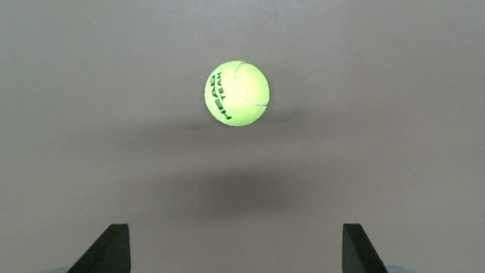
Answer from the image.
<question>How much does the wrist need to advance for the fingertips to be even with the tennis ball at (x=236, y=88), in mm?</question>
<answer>182 mm</answer>
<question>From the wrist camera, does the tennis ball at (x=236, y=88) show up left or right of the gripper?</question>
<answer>Left</answer>
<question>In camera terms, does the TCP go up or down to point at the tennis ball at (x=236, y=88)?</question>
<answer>Up</answer>
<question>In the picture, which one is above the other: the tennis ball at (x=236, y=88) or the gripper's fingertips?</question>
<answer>The tennis ball at (x=236, y=88)</answer>
